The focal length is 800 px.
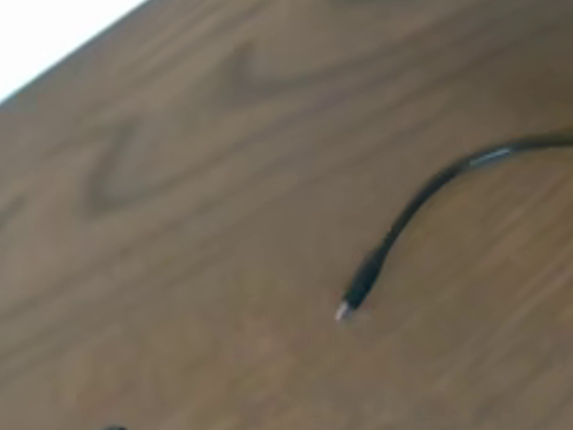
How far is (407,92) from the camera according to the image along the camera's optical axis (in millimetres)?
374

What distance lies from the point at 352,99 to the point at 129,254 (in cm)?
13.7

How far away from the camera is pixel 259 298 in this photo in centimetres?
37.6

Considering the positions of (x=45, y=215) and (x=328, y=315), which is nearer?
(x=328, y=315)

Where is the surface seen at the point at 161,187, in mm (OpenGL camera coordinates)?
(-62, 14, -418)

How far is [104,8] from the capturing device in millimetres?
453

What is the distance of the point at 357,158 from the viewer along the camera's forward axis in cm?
37.6

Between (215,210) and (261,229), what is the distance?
29mm

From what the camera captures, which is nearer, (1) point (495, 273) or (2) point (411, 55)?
(1) point (495, 273)

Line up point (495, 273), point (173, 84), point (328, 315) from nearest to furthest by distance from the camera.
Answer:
point (495, 273), point (328, 315), point (173, 84)

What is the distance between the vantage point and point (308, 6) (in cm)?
41.3

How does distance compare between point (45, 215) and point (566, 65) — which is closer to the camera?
point (566, 65)

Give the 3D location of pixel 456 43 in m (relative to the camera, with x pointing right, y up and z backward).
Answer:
(0.081, 0.081, -0.371)

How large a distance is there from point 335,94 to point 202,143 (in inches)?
2.91

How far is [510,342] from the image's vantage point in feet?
1.053

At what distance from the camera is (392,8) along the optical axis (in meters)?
0.391

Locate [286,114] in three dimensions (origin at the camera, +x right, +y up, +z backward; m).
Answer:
(0.001, 0.050, -0.399)

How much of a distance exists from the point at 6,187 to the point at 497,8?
282 mm

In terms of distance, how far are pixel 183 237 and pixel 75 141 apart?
0.094 m

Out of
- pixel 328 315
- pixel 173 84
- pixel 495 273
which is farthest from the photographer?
pixel 173 84

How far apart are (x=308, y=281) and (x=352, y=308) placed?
0.026m

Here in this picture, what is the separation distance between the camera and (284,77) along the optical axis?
406 mm

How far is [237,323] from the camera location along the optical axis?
37.8 centimetres
